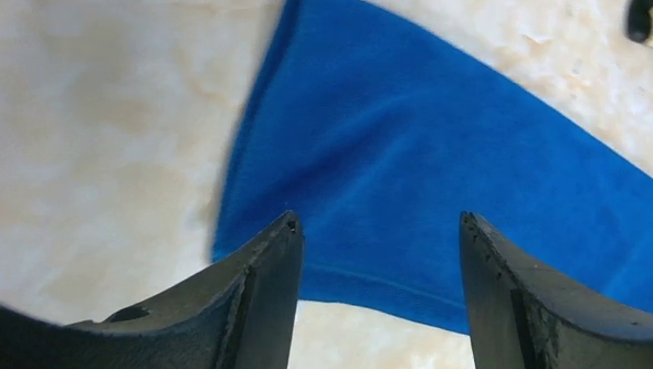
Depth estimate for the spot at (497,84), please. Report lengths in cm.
Depth: 27.1 cm.

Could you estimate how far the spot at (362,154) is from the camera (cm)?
It's about 24.7 cm away.

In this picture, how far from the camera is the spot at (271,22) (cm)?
It's 22.0 cm away.

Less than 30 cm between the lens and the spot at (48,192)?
yes

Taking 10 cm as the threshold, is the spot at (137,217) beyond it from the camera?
yes

